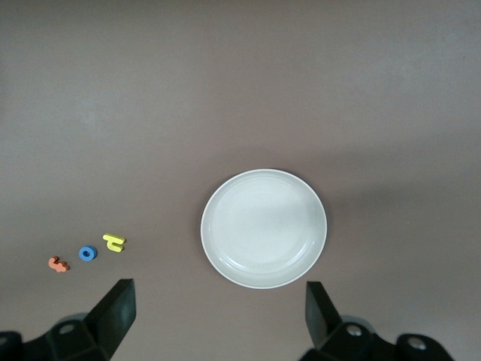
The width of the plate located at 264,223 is 198 mm.
